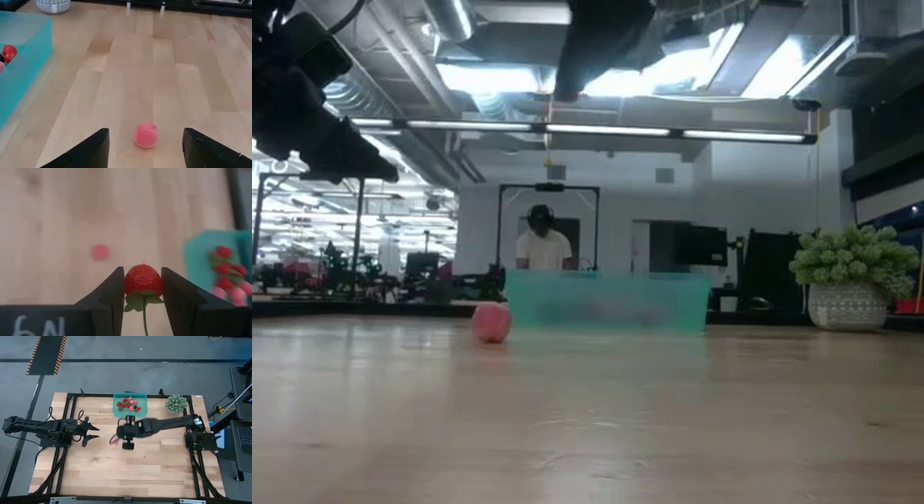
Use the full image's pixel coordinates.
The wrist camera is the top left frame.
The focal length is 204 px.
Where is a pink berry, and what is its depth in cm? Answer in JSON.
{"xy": [145, 135], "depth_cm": 25.8}
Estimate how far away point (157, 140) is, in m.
0.280
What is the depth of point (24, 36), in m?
0.420
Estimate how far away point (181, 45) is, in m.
0.484
